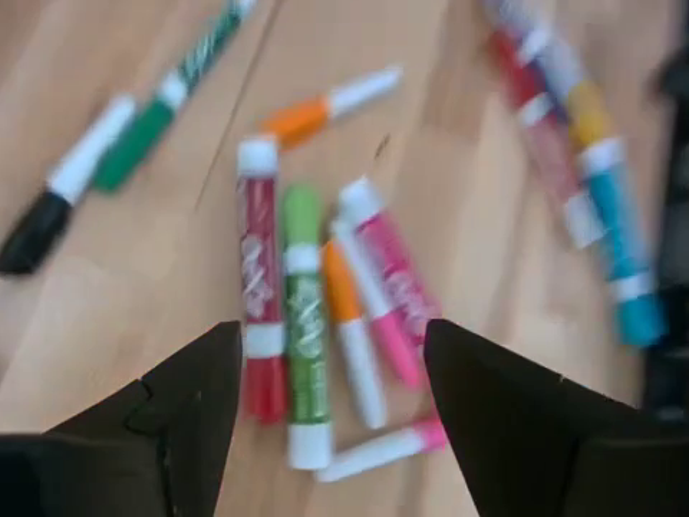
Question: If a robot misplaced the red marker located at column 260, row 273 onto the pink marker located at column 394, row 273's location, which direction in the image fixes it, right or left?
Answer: left

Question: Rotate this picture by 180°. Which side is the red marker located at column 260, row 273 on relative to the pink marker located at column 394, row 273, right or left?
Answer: right

